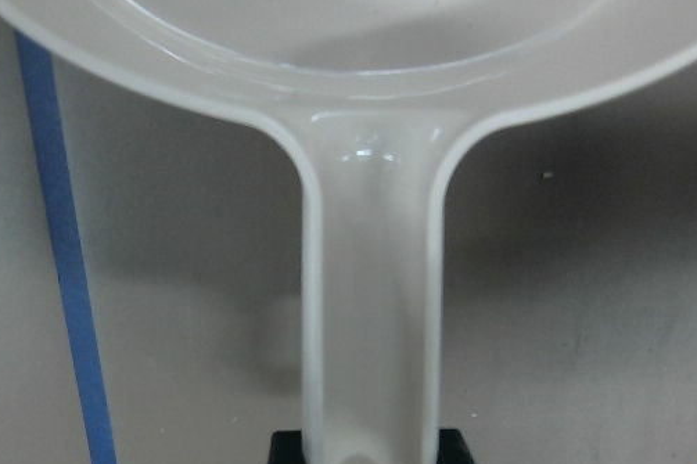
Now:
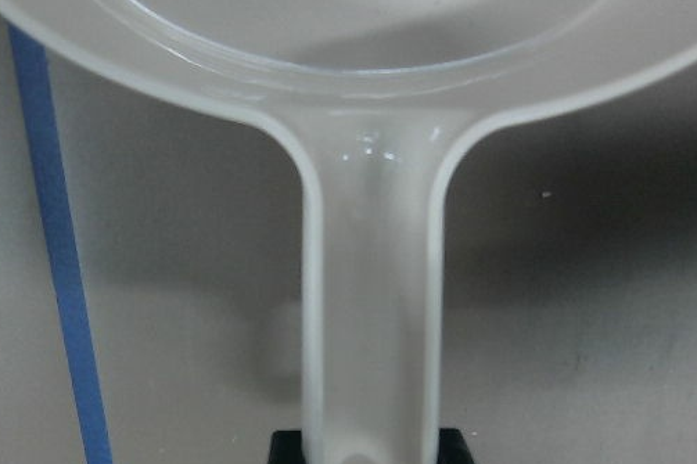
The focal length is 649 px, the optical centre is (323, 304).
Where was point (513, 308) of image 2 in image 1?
[513, 288]
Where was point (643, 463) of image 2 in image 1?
[642, 445]
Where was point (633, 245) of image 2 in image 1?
[634, 226]
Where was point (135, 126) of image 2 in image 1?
[136, 104]
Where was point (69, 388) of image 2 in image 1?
[70, 367]
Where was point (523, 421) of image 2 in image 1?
[522, 403]
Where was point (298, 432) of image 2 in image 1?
on the gripper
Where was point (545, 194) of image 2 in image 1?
[546, 174]
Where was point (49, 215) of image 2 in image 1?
[50, 193]
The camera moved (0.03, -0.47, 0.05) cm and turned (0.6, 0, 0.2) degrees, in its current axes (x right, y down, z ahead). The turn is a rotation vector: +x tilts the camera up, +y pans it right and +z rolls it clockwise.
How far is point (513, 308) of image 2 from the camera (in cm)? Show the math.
In image 1: (513, 288)
Lens distortion: small
Without the rotation = (513, 288) rotated by (-0.6, 0, -0.2) degrees = (513, 294)
Disparity in y = 294 - 308 = -14 px
Pixels from centre = 294 - 304 = -10 px
Depth = (focal length × move down - pixels from centre × move ahead) / disparity = (649 × (-0.47) - (-10) × 0.05) / (-14) = (-305.03 - (-0.5)) / (-14) = -304.53 / (-14) = 21.8 cm
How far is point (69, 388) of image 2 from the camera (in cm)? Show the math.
In image 1: (70, 367)
Lens distortion: small
Without the rotation = (70, 367) rotated by (-0.6, 0, -0.2) degrees = (70, 375)
Disparity in y = 375 - 388 = -13 px
Pixels from centre = 375 - 304 = 71 px
Depth = (focal length × move down - pixels from centre × move ahead) / disparity = (649 × (-0.47) - 71 × 0.05) / (-13) = (-305.03 - 3.55) / (-13) = -308.58 / (-13) = 23.7 cm
